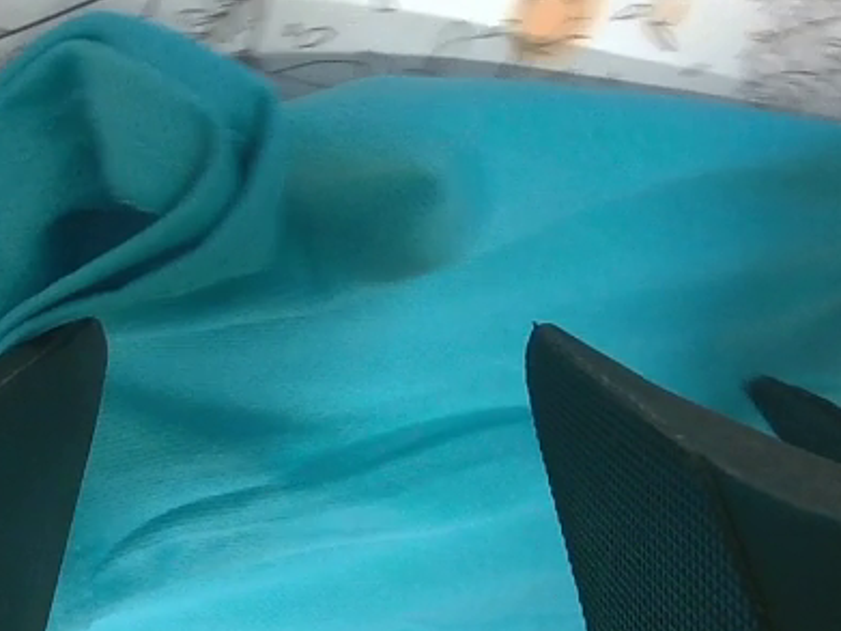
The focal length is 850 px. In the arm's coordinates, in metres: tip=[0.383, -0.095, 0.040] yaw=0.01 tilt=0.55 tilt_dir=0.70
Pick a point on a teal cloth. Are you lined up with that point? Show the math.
Teal cloth: pixel (317, 561)
Spot straight below the gripper: (269, 290)
Offset right in the image ≈ 0.010 m
Offset up in the image ≈ -0.087 m
Image right, in the arm's axes = (cos(yaw), sin(yaw)) = (cos(0.01), sin(0.01)) = (1.000, 0.010)
Image up, in the arm's axes = (-sin(yaw), cos(yaw)) = (-0.010, 1.000)
Move = offset right * image right + offset up * image up = 0.010 * (1.000, 0.010) + (-0.087) * (-0.010, 1.000) = (0.011, -0.087) m
Goal = tip + move = (0.383, -0.095) + (0.011, -0.087) = (0.394, -0.182) m
Length of the move = sqrt(0.011^2 + (-0.087)^2) = 0.088 m
Lined up (within 0.02 m)? 0.088 >= 0.02, so no
